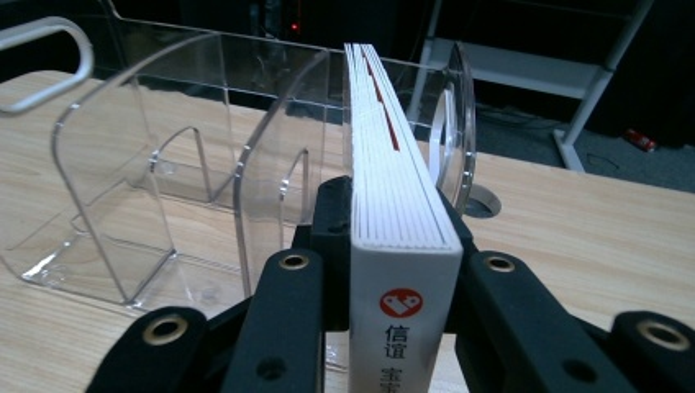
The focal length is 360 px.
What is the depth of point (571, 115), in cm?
172.4
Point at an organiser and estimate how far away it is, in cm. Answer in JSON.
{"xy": [168, 166], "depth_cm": 31.8}
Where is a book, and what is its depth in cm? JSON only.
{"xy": [407, 249], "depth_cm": 6.4}
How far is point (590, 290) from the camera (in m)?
0.25
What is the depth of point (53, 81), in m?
0.43
